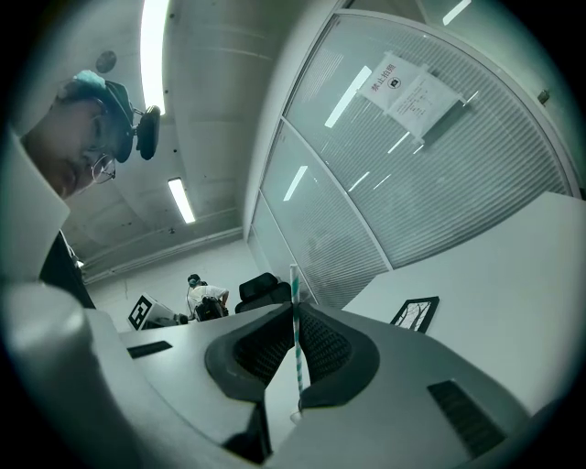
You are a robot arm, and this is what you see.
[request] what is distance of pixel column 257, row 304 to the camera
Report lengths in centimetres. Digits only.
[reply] 107.8
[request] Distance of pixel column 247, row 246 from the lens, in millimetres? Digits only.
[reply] 3813
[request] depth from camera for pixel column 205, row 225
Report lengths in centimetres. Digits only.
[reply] 336.7
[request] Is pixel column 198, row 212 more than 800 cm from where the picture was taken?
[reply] nope
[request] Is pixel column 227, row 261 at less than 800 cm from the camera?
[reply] yep
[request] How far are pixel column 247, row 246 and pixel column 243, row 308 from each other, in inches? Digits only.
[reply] 116.2
